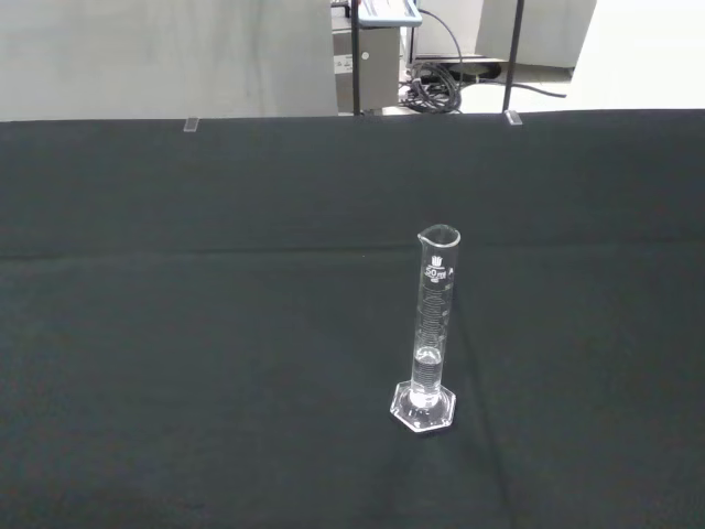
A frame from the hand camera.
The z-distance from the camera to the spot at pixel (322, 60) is 2.019 meters.
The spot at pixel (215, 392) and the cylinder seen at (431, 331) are 0.222 meters apart.
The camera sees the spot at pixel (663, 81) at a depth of 1.355 meters.
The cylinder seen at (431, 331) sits 0.544 meters from the camera.
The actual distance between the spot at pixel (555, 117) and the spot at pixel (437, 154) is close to 0.228 meters.
